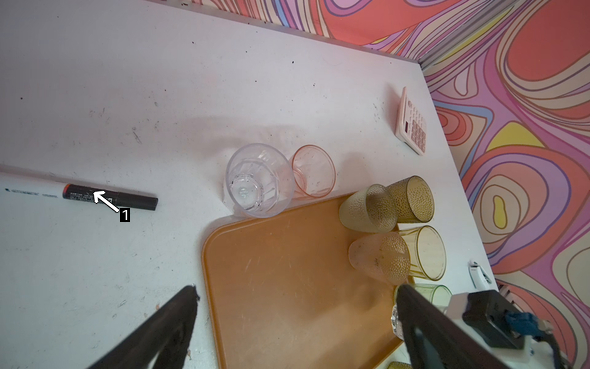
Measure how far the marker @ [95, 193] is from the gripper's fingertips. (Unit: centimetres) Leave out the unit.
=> 25.7
